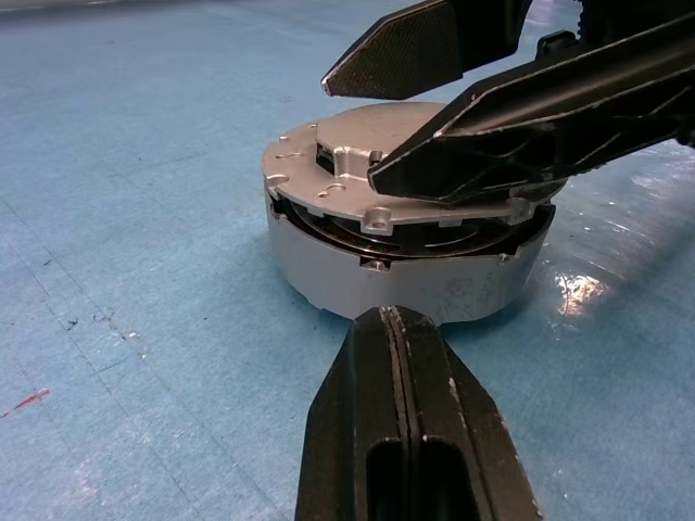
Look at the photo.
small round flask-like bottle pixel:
Not in view.
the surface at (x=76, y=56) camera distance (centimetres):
33.4
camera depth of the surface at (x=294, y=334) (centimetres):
13.6
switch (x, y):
No switch visible.
